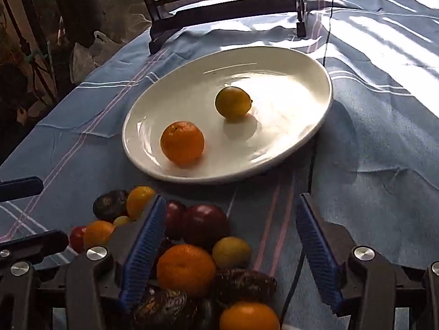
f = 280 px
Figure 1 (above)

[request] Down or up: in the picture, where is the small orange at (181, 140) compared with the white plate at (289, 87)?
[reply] down
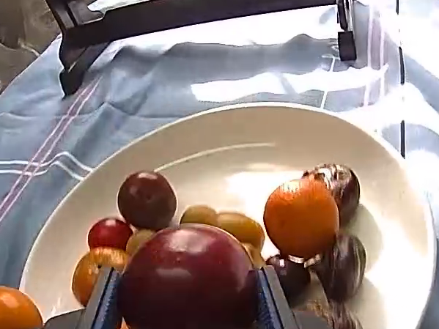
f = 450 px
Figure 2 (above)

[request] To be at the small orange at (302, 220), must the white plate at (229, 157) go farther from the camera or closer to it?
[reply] closer
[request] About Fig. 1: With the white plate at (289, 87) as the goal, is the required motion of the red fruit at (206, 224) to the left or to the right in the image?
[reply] right
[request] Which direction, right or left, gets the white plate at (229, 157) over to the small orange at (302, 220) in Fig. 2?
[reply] right
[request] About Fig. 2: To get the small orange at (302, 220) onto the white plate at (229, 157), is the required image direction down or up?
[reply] up
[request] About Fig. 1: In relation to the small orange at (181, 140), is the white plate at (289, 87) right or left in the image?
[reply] right
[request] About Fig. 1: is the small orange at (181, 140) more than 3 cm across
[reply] Yes.
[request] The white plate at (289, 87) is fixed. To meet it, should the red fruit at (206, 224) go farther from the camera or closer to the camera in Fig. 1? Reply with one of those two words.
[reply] farther
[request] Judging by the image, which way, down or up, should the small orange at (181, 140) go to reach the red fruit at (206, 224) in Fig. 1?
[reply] down
